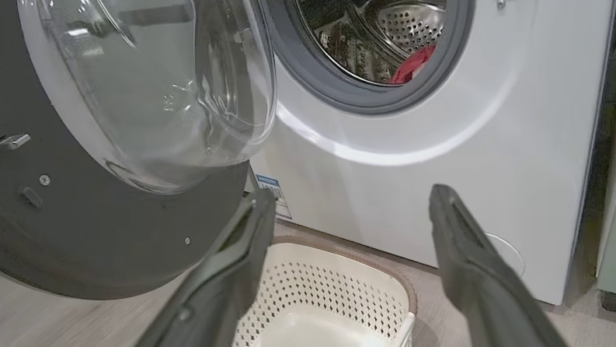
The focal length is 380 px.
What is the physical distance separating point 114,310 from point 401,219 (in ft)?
1.999

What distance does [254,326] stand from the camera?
25.89 inches

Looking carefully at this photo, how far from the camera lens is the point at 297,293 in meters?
0.679

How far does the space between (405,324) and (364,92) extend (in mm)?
324

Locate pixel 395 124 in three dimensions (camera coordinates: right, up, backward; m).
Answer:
(0.131, 0.072, -0.554)

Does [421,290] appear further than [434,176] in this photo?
Yes

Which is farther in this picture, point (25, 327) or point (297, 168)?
point (25, 327)

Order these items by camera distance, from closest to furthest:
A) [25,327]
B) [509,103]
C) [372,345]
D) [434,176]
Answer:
[509,103], [434,176], [372,345], [25,327]

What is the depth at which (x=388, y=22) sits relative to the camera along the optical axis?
2.606 feet

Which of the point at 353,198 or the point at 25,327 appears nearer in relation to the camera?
the point at 353,198

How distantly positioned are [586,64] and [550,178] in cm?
15.2

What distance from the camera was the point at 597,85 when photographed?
34.1cm

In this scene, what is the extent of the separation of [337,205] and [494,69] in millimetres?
402

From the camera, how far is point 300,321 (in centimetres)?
66.6

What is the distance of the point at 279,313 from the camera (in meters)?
0.682

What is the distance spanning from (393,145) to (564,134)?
9.47 inches

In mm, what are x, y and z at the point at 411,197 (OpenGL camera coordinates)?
(166, -38, -599)

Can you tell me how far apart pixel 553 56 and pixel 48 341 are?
0.977m

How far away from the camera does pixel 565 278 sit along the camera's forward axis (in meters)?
0.508

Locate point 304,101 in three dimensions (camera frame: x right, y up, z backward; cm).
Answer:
(-0.5, 12.2, -64.1)

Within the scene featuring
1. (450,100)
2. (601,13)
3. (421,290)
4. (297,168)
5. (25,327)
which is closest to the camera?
(601,13)

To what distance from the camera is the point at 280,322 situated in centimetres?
67.6

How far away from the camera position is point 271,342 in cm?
65.1
